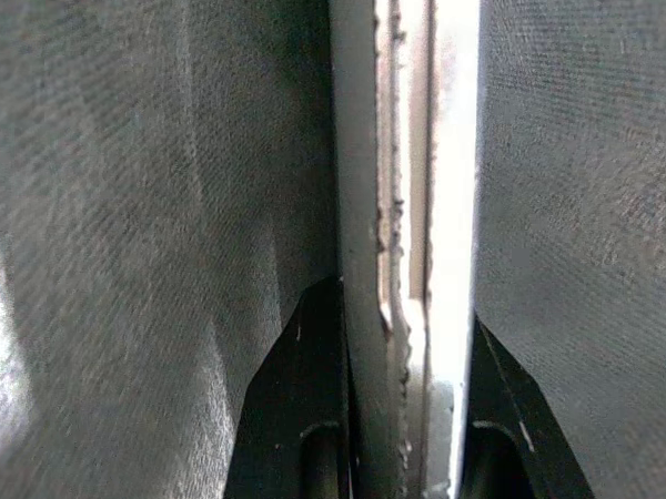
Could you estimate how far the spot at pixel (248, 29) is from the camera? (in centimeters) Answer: 8.2 centimeters
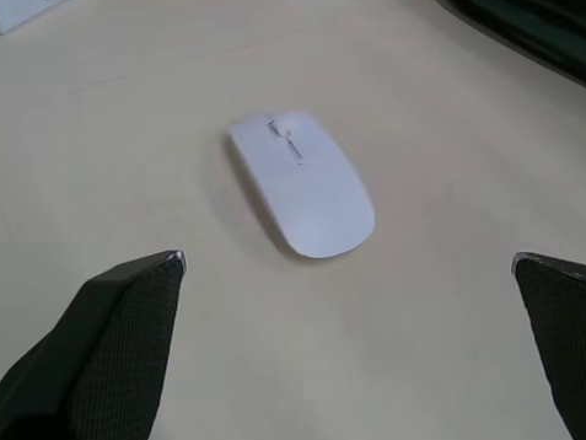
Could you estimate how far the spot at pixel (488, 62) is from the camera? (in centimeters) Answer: 39.4 centimeters
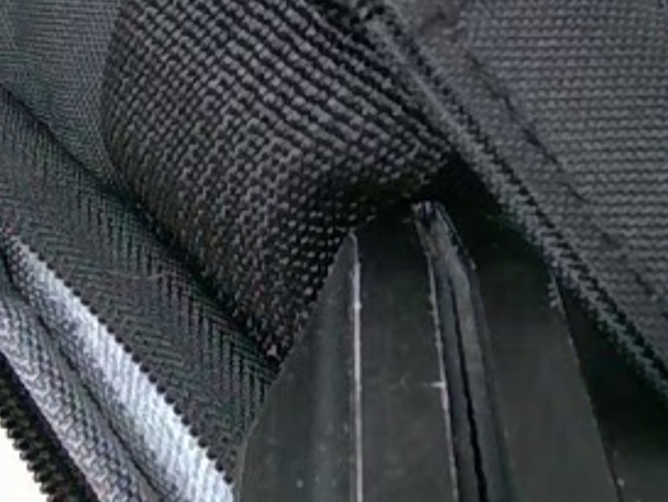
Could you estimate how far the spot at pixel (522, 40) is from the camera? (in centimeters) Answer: 7.6 centimeters
